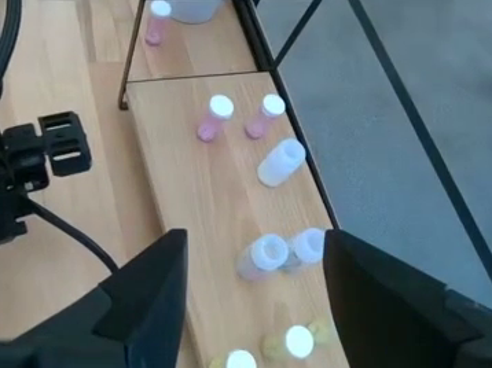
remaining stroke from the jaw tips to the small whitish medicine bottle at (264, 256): 26.5 centimetres
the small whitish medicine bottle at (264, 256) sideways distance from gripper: right: 4.3 centimetres
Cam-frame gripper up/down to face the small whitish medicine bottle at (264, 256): down
